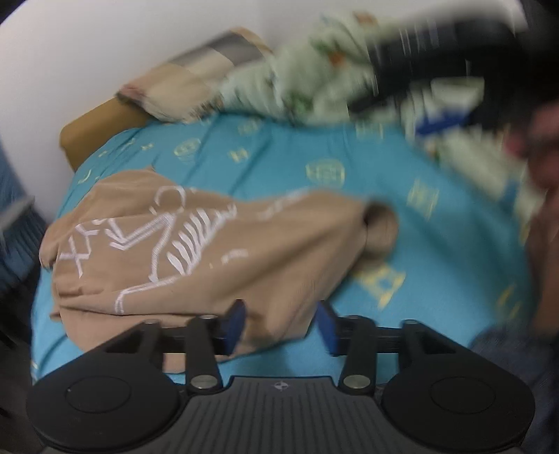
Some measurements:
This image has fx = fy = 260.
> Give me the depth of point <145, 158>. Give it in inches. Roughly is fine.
25 inches
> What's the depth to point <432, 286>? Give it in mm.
241 millimetres
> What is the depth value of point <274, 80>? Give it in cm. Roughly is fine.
57 centimetres
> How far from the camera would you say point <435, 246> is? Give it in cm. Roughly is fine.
28 centimetres
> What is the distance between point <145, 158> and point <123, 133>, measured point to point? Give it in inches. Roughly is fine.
16 inches
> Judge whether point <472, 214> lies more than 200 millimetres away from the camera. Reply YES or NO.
YES
